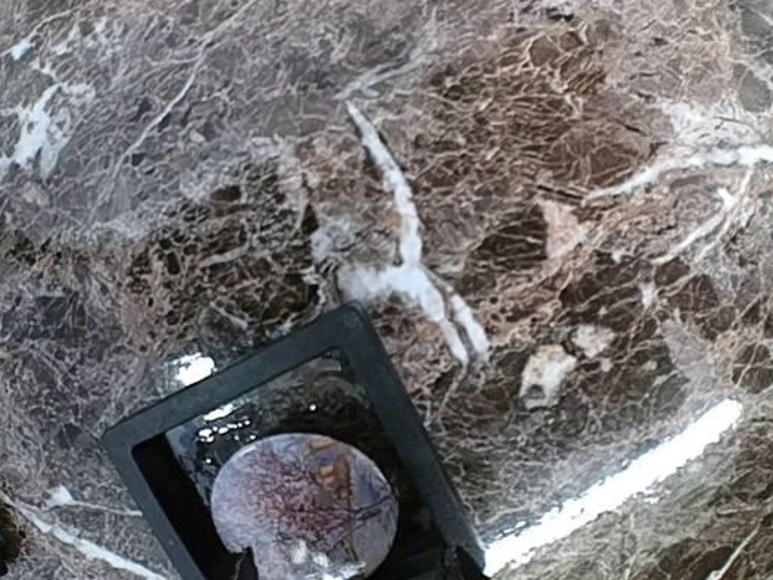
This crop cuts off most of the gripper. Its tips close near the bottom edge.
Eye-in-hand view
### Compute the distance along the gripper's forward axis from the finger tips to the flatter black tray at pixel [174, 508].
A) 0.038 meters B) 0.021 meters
B

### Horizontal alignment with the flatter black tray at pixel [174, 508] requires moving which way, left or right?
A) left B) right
A

